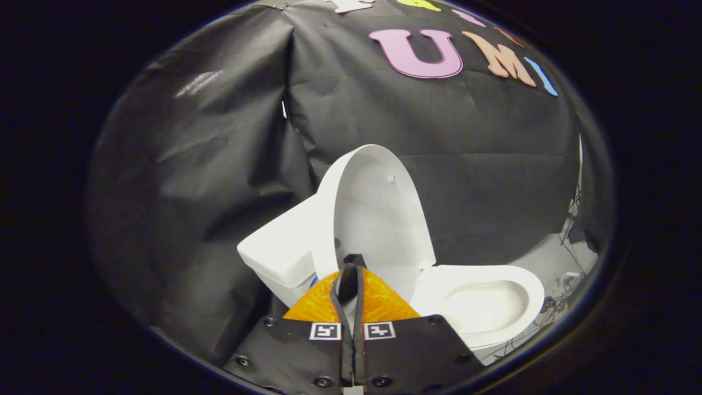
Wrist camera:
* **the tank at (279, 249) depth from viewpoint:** 18.3 cm.
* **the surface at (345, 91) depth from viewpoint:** 47.3 cm.
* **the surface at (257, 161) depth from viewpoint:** 36.4 cm.
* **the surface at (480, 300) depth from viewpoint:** 30.5 cm.
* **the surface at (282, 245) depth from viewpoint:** 19.1 cm.
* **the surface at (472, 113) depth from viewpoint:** 42.0 cm.
